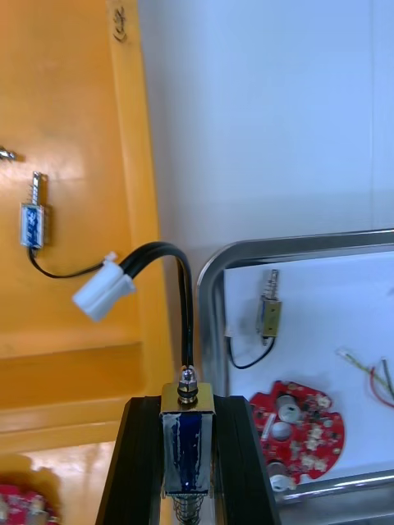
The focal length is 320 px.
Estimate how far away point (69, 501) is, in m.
0.278
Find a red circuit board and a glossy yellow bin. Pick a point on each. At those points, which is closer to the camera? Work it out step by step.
Red circuit board: pixel (318, 438), depth ≈ 27.1 cm
Glossy yellow bin: pixel (74, 95), depth ≈ 22.9 cm
Comparison: 22.9 < 27.1
Closer to the camera: glossy yellow bin
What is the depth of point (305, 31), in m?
0.238
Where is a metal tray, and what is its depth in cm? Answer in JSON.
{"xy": [344, 500], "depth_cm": 28.3}
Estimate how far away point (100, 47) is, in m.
0.226
